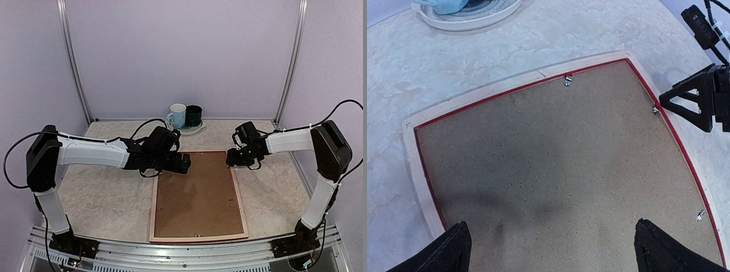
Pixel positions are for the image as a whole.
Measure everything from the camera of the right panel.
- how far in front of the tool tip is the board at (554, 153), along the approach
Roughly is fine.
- Moving straight along its axis, the tool tip reaches the level of the board at (554, 153) after 5 inches.
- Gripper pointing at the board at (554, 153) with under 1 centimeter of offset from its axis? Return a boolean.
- False
